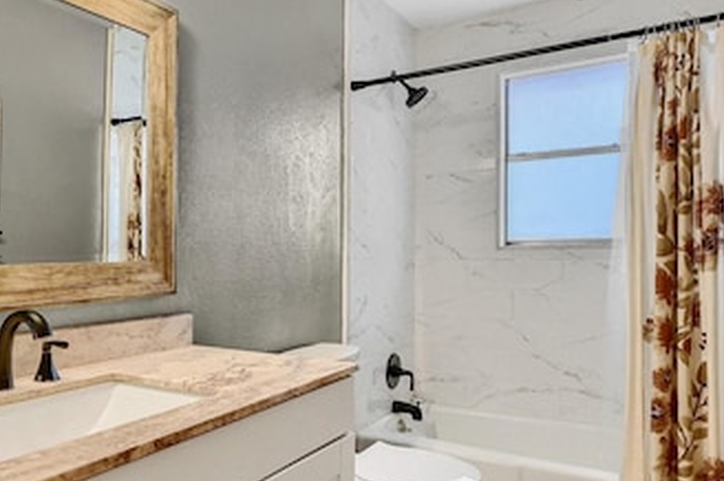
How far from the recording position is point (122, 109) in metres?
1.47

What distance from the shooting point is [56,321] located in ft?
4.20

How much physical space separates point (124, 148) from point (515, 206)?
2.13m

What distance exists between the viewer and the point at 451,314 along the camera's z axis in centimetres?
316

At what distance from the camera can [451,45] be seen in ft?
10.7

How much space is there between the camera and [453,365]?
314 cm

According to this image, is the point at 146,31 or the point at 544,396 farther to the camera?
the point at 544,396

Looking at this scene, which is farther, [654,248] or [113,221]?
[654,248]

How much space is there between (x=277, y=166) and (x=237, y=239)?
1.13ft

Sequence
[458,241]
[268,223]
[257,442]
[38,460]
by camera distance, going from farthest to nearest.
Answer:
[458,241] > [268,223] > [257,442] > [38,460]

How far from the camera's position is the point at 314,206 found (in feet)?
7.48

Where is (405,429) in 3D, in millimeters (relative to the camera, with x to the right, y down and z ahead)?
(179, 875, 2739)

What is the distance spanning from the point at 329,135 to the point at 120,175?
109 cm

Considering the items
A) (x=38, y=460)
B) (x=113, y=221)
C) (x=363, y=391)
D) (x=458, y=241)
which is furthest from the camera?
(x=458, y=241)

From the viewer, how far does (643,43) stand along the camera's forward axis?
2325mm

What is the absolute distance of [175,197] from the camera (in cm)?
161

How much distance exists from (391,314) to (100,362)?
5.87 ft

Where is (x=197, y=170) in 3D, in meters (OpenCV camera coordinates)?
(-0.50, -0.21, 1.71)

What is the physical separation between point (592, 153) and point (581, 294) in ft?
2.23

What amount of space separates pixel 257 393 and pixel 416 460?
1131mm

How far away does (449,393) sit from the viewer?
313cm

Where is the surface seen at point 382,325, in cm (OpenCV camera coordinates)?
(8, 41, 285)
